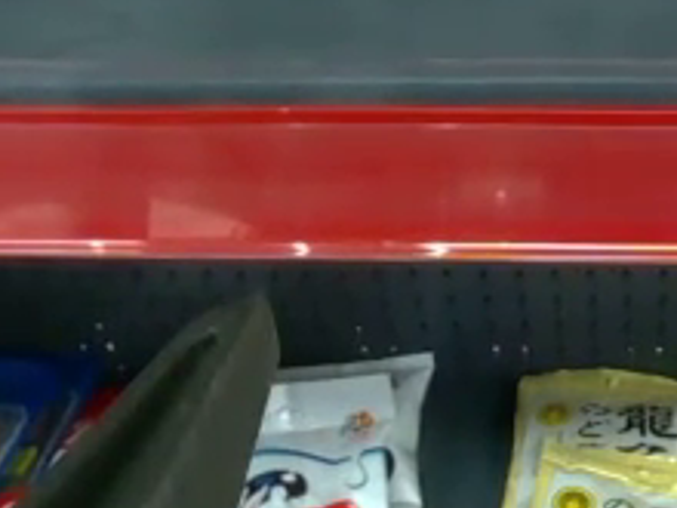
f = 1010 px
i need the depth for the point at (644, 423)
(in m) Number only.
0.672

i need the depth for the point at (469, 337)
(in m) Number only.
0.747

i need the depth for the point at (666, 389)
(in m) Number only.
0.704

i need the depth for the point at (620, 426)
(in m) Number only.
0.672

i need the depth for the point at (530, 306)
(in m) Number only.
0.719

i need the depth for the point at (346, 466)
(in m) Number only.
0.660

